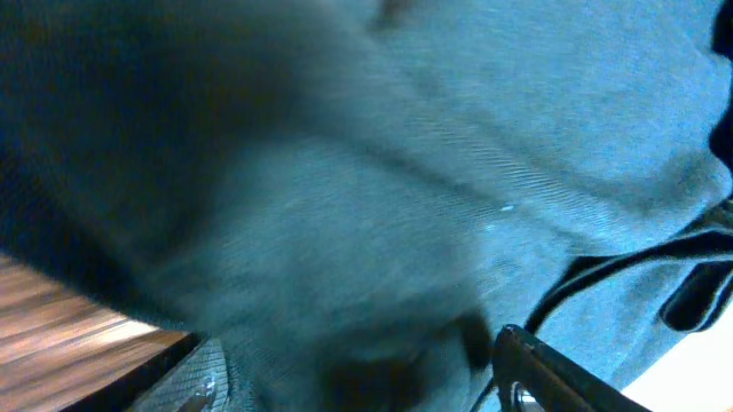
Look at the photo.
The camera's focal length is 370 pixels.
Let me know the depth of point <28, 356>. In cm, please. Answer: It's roughly 7.6 centimetres from the lens.
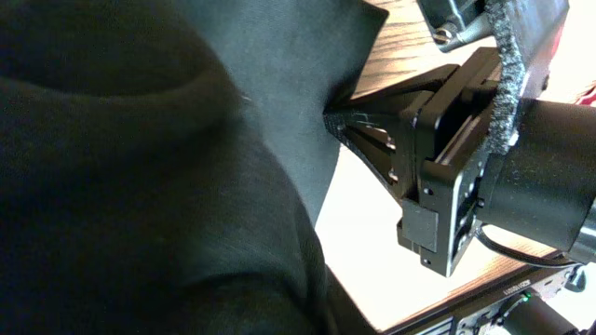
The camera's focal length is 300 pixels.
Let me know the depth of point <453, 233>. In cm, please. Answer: It's roughly 11.1 centimetres from the lens.
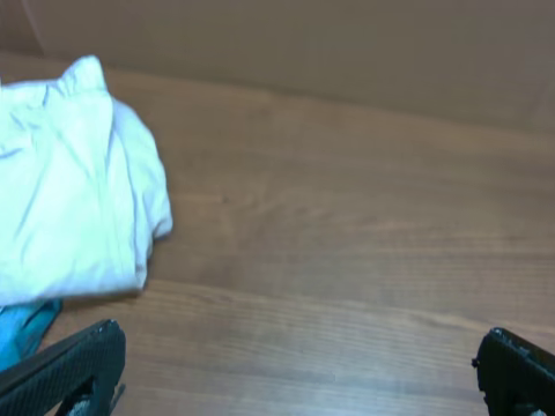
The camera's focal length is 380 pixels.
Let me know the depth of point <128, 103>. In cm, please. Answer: It's roughly 56.6 centimetres from the lens.
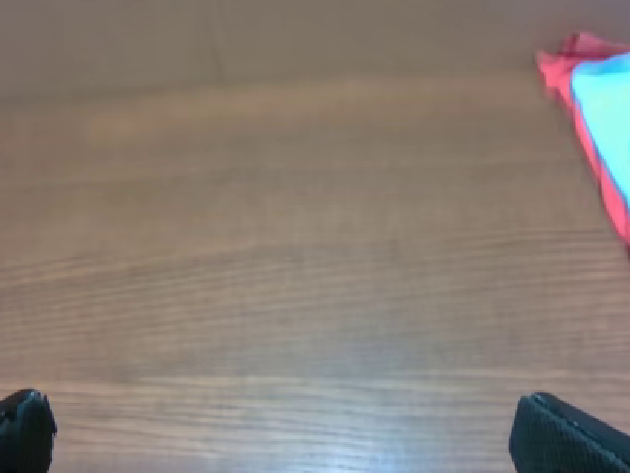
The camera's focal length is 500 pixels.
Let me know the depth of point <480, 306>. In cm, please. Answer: It's roughly 37.2 centimetres from the lens.
